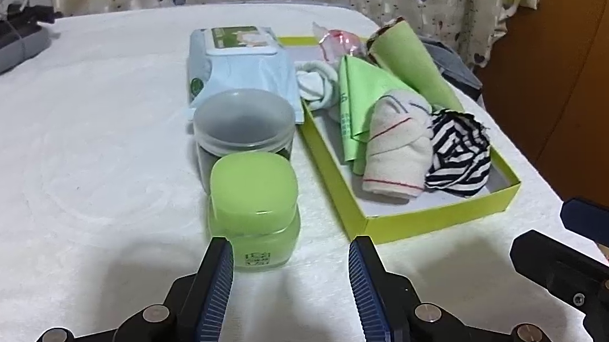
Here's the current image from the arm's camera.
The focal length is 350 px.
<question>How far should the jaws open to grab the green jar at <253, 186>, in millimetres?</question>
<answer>Probably around 47 millimetres.</answer>
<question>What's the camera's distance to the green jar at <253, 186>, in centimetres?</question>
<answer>About 18.4 centimetres from the camera.</answer>
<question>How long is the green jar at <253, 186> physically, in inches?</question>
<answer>I'd guess 2.7 inches.</answer>
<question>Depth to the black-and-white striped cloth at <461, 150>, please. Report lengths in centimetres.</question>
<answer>I'd say 26.8 centimetres.</answer>
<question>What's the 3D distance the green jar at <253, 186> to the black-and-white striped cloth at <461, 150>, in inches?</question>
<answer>roughly 7.3 inches</answer>
